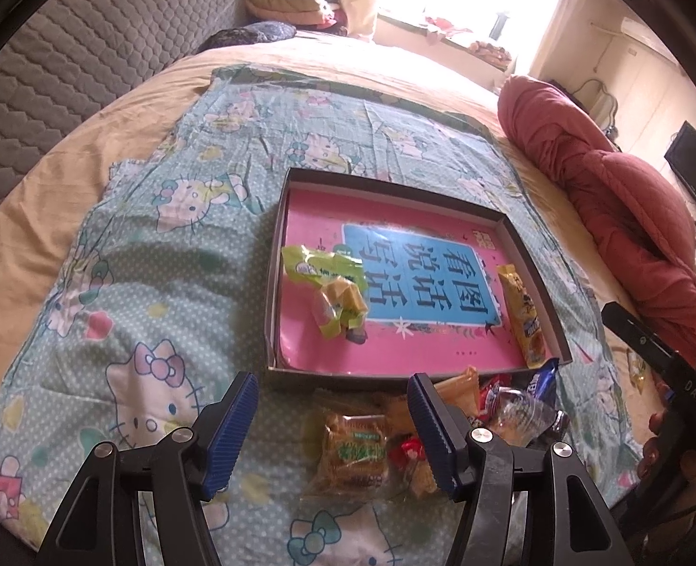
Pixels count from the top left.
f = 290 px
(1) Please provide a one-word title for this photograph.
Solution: Snacks
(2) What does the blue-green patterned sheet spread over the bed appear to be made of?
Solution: Woven fabric
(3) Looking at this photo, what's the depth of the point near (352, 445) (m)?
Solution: 0.151 m
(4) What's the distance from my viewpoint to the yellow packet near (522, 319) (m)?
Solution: 0.259 m
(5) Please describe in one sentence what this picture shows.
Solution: A black gripper is positioned over a bed covered with a Hello Kitty patterned cloth, on which an open box with a pink interior holds a few wrapped snacks while further packaged snacks lie beside it.
